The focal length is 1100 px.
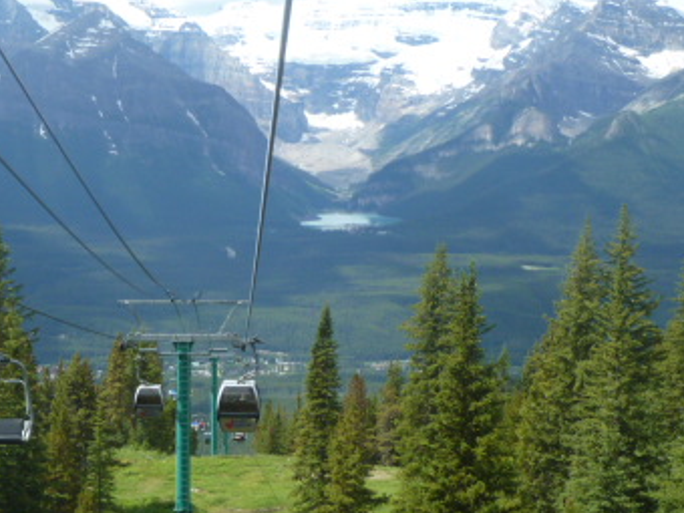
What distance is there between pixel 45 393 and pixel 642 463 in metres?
42.7

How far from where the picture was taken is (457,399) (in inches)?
1448

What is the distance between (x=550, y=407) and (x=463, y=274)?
8317mm

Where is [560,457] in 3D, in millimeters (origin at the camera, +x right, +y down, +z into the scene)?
(11137, 10347, 57398)

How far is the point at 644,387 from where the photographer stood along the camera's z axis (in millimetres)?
57115

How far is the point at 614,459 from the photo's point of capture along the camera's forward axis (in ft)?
160

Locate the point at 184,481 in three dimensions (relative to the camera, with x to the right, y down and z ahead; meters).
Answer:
(-5.97, 8.54, 41.05)

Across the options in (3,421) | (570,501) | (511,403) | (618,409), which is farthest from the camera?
(511,403)

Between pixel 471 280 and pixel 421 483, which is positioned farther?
pixel 471 280

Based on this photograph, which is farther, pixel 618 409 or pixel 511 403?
pixel 511 403

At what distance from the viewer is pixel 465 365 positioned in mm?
37710

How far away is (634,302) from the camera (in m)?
56.9

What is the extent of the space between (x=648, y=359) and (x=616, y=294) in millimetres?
4269

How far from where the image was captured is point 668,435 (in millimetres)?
61374

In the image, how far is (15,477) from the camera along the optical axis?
48.2 meters

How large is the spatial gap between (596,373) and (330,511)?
62.1ft

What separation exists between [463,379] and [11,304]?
34.8m

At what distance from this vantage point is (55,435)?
66.2 meters

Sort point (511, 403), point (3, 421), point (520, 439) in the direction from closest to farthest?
1. point (3, 421)
2. point (520, 439)
3. point (511, 403)

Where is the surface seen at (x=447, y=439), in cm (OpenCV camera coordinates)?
(346, 606, 3661)

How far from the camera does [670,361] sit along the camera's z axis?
7413 cm

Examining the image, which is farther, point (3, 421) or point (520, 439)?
point (520, 439)

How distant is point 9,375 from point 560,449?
30252mm
